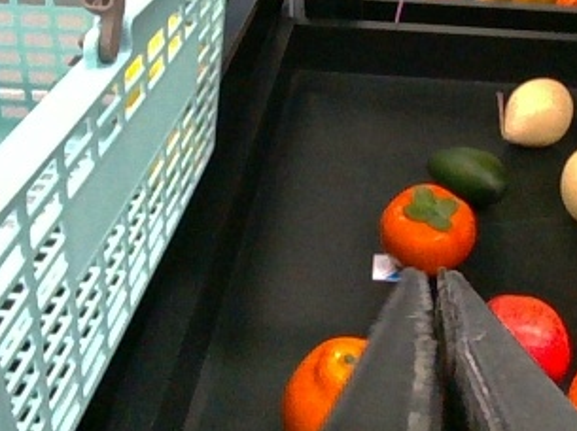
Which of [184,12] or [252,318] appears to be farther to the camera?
[252,318]

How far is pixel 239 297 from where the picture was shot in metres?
0.679

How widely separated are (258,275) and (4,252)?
0.453 metres

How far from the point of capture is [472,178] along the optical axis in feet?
2.474

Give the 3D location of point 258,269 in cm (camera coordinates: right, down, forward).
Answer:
(-2.7, 4.8, 70.8)

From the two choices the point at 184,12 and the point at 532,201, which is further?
the point at 532,201

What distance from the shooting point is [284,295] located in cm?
68.0

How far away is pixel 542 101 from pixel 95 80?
2.228 ft

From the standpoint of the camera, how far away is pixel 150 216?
1.395ft

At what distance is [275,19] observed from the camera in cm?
96.7

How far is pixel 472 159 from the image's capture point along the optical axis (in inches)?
30.10

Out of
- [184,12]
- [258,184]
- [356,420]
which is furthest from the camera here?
[258,184]

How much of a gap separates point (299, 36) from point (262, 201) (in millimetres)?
315

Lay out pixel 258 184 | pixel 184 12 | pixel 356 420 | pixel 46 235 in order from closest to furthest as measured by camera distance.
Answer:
1. pixel 356 420
2. pixel 46 235
3. pixel 184 12
4. pixel 258 184

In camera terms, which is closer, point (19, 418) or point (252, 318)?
point (19, 418)

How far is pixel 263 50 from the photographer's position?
942 mm

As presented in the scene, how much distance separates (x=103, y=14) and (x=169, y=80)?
0.129 meters

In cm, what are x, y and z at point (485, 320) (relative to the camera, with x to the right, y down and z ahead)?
(2.3, 1.2, 8.7)

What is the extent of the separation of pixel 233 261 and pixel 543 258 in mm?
292

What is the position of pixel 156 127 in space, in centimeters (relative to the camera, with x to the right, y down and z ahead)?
(-6.9, -4.7, 40.2)

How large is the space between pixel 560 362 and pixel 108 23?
0.427 m

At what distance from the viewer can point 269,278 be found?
698 millimetres

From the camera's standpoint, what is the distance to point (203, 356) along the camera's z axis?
0.618 m
